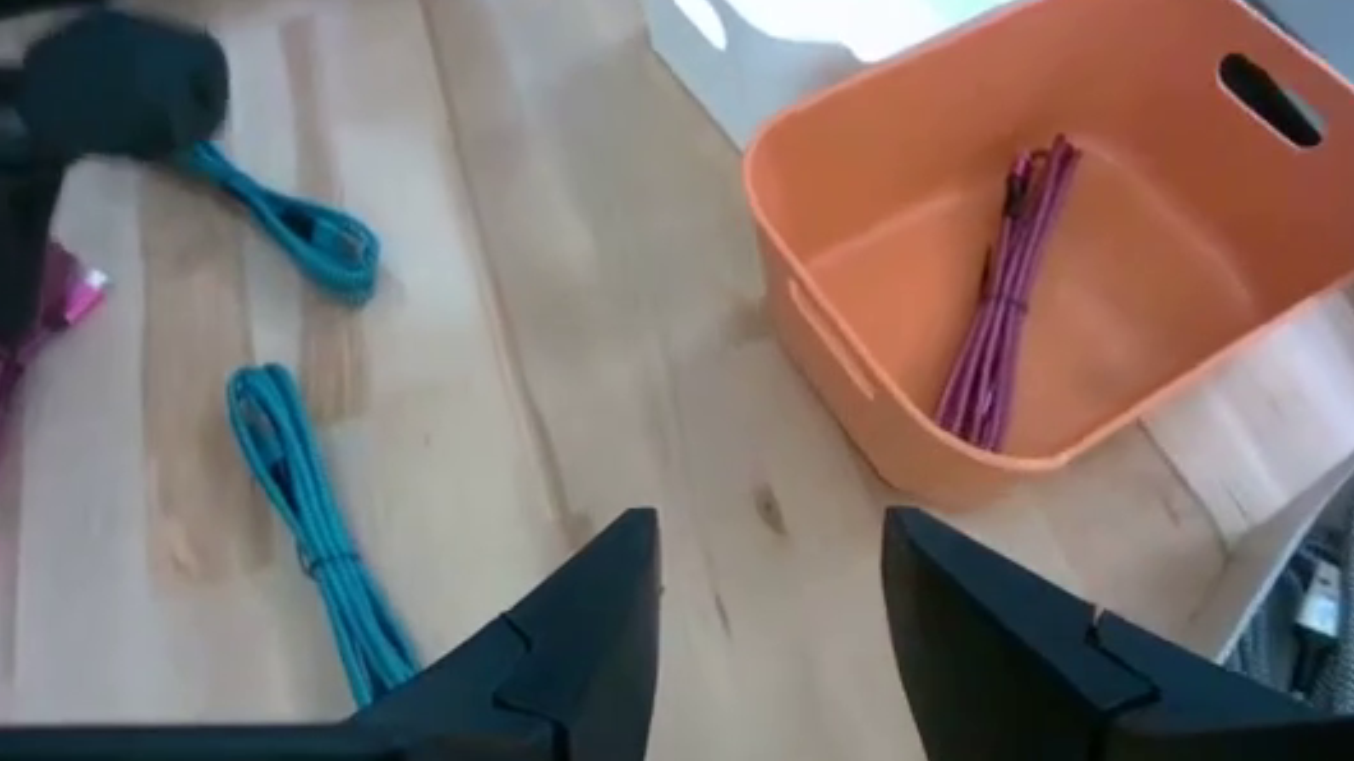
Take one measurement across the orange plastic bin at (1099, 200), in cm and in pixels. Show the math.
Actual size ≈ 15.7 cm
Edge pixels: (967, 26), (1189, 382)
Size in the image = √((1189 - 967)² + (382 - 26)²) = 420 px
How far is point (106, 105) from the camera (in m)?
0.243
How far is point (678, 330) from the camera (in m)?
0.330
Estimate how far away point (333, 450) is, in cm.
30.8
